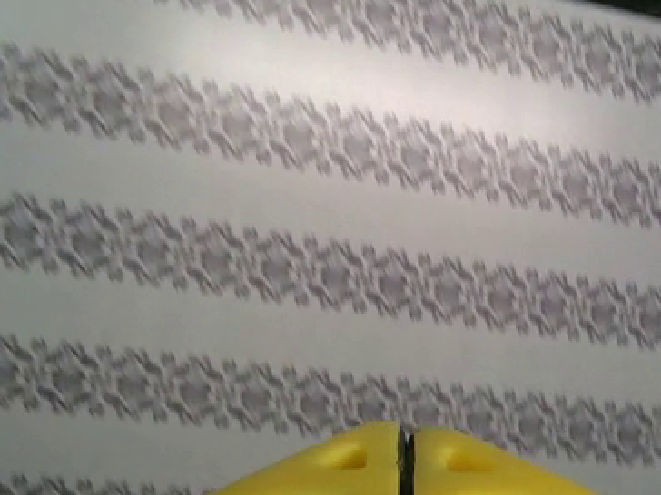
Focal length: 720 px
Query: What is the depth value of pixel (473, 403), in centimetres? Format: JSON
Result: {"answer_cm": 76.5}
Query: What depth does the camera see pixel (128, 374) at, in centimetres? Format: JSON
Result: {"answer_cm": 72.5}
Query: Tell me the distance from the viewpoint to pixel (13, 171). I need it in centimetres. Format: JSON
Result: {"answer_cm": 68.6}
Query: How far away from the viewer does pixel (160, 91) sit, in centimetres? Format: JSON
Result: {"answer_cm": 68.9}
Query: How far does the camera sit from pixel (476, 408), in centimetres? Format: JSON
Result: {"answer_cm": 76.6}
Query: Using depth, how far is pixel (68, 356) from pixel (307, 425), in centimetres? Format: JSON
Result: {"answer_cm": 24.3}
